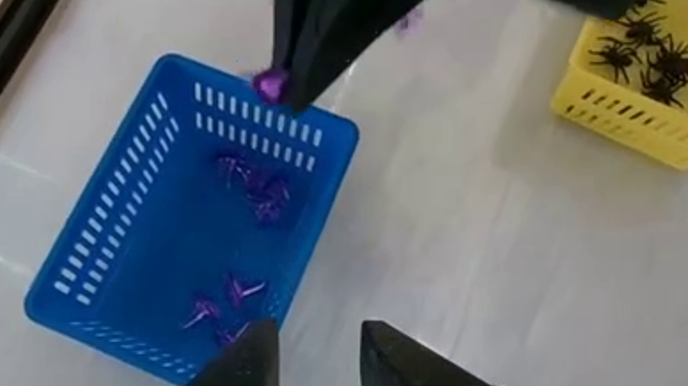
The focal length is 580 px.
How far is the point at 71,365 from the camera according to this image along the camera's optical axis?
29.0 cm

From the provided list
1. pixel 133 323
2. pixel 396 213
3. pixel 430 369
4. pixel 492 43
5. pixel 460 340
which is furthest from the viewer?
pixel 492 43

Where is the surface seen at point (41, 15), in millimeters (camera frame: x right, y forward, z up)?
(-197, 363, 117)

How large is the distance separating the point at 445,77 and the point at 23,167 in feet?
0.881

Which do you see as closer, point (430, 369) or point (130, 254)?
point (430, 369)

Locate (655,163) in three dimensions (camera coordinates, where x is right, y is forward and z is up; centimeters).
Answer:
(18.9, 38.0, 1.7)

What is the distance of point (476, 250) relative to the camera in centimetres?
34.4

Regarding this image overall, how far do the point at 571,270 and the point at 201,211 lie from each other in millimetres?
217

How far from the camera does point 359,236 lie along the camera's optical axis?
339mm

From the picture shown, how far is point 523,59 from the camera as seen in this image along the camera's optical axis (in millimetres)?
396

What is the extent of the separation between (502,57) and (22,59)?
0.309 meters

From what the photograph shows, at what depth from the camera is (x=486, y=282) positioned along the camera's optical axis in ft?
1.109

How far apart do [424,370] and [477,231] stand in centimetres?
27.5

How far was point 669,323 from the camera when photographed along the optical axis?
344mm

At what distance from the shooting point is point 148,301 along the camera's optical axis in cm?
30.5

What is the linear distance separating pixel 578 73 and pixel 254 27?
19.5 centimetres

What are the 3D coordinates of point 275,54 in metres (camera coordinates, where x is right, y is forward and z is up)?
(-0.029, 0.242, 0.057)

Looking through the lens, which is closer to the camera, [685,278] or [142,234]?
[142,234]

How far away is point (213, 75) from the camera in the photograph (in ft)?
0.985

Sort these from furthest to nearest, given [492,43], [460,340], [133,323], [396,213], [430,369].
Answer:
[492,43] > [396,213] > [460,340] > [133,323] > [430,369]

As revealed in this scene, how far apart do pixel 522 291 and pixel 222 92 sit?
7.94 inches

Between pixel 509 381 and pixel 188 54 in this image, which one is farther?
pixel 188 54

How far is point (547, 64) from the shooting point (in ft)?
1.301
